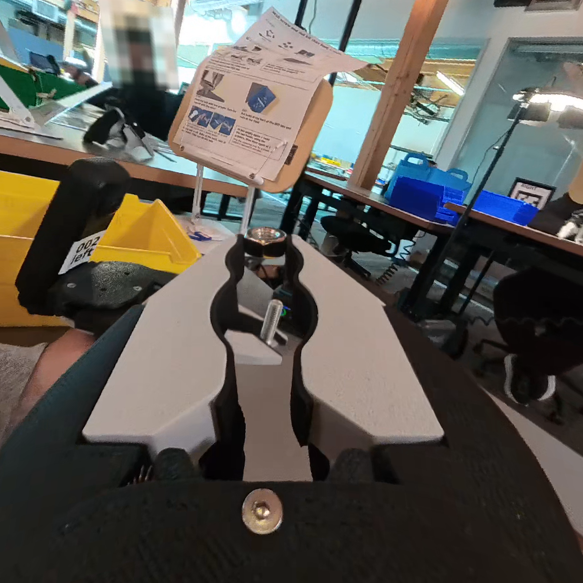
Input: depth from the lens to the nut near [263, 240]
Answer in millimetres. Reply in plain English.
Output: The nut near [263, 240] sits about 136 mm away.
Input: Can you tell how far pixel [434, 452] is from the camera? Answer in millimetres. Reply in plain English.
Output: Pixel [434, 452] sits about 66 mm away.
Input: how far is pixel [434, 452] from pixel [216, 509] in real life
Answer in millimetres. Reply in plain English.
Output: Roughly 38 mm.
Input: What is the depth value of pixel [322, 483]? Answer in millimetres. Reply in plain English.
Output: It's 56 mm away.
